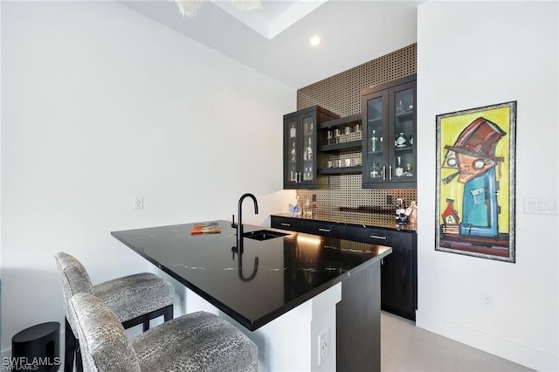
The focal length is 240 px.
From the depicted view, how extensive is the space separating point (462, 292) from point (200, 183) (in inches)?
109

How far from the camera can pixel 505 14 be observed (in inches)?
71.0

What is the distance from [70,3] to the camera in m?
1.97

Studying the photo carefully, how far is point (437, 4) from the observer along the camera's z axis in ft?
6.99

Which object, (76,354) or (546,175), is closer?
(76,354)

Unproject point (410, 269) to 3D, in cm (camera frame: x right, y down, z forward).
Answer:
(126, 80, 228)

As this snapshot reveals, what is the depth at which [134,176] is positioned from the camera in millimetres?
2293

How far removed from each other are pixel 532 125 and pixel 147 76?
3.29 metres

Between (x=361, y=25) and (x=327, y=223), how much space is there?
221 centimetres

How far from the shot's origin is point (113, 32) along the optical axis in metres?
2.19

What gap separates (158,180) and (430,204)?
2.66 metres

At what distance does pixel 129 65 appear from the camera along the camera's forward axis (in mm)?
2279

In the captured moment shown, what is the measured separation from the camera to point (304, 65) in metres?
3.34

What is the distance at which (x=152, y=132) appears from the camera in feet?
7.95

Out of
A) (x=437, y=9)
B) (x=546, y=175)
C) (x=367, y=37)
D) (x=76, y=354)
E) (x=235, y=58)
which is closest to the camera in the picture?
(x=76, y=354)

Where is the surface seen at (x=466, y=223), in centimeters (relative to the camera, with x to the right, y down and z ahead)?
(154, 31, 194)

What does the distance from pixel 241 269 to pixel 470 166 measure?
6.52 ft

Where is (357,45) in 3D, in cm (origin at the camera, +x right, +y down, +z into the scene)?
(94, -168, 283)

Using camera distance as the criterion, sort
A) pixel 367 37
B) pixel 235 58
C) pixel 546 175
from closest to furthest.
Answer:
pixel 546 175
pixel 367 37
pixel 235 58

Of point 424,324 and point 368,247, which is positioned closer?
point 368,247

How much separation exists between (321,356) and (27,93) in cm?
265

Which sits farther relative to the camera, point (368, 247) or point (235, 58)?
point (235, 58)

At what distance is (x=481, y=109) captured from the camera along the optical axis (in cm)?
188
